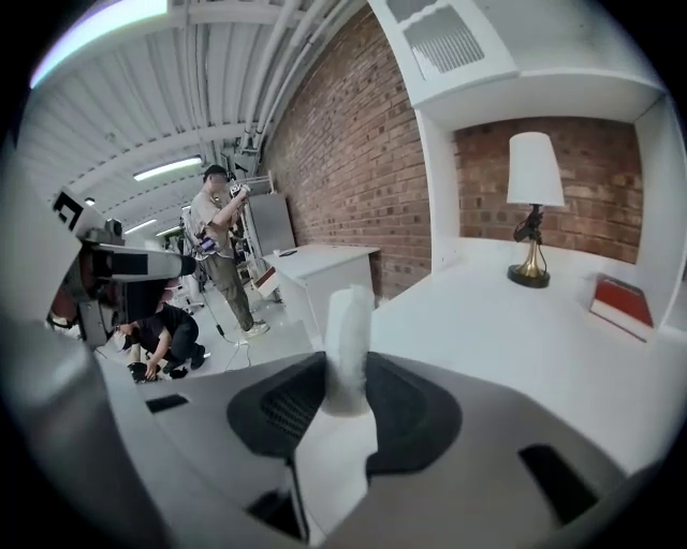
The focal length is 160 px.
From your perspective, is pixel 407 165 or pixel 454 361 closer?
pixel 454 361

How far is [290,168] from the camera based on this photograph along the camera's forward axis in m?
1.836

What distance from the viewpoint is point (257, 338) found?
5.155ft

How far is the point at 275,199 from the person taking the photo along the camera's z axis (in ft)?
6.684

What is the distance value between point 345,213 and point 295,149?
1169 millimetres

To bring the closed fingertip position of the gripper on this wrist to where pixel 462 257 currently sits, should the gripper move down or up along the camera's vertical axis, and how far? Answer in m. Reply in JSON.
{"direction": "up", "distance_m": 0.119}

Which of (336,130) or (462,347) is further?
(336,130)

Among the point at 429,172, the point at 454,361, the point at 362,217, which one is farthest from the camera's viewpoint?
the point at 362,217

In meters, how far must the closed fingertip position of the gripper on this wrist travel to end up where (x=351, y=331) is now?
0.017

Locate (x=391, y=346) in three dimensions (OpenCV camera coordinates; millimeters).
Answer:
(76, 120, 250)

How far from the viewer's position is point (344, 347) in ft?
0.346

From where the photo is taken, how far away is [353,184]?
3.528ft

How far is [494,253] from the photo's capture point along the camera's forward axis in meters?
0.472

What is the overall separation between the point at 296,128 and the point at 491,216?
2009 millimetres

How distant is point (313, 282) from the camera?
33.90 inches

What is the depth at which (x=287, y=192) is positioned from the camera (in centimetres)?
217.3

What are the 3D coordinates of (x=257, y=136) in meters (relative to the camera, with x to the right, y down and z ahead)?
(-1.351, -2.112, 1.853)

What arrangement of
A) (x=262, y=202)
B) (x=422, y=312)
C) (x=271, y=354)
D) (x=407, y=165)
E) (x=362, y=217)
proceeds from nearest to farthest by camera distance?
1. (x=422, y=312)
2. (x=407, y=165)
3. (x=362, y=217)
4. (x=271, y=354)
5. (x=262, y=202)

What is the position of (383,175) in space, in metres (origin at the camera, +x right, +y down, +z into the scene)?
(0.224, -0.581, 0.851)

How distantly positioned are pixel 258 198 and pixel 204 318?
213.6 centimetres

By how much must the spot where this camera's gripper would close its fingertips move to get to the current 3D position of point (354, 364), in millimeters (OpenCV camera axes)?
(13, 9, -4)

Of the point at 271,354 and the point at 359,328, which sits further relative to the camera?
the point at 271,354

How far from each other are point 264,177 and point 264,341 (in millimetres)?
2572

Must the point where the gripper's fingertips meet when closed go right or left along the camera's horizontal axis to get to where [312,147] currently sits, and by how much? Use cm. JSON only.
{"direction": "left", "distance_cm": 30.2}

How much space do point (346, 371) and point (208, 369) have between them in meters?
1.874

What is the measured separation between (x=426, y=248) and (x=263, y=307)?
2283 mm

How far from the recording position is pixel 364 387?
0.328 feet
